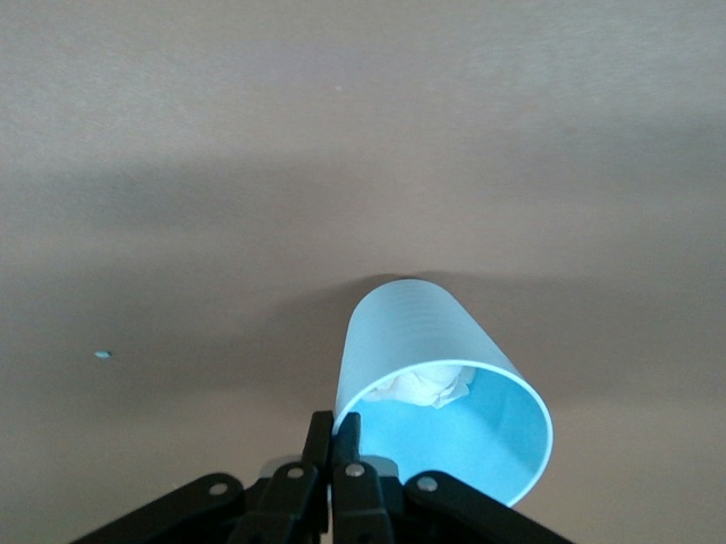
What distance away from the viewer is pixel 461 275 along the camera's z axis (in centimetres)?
22.1

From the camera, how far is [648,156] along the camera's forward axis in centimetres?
19.9

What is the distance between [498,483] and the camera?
0.159 metres

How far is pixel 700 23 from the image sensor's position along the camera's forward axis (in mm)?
182

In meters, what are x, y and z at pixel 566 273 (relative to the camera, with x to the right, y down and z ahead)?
(0.100, 0.000, 0.218)

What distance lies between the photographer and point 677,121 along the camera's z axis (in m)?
0.194

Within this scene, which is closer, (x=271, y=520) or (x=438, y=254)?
(x=271, y=520)

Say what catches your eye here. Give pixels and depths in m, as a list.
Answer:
- pale blue cup [437, 391]: 0.203 m

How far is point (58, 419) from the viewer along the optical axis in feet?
0.855

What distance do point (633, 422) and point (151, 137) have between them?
294 millimetres

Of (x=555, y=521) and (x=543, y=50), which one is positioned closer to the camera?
(x=543, y=50)

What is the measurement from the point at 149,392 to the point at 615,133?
27.7 cm

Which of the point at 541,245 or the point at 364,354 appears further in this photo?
the point at 541,245

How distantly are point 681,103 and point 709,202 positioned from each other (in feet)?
0.161

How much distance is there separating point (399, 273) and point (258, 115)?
0.101 metres

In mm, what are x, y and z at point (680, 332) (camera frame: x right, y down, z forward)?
(164, 31, 226)

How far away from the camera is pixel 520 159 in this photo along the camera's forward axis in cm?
20.2

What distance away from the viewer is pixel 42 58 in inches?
7.71
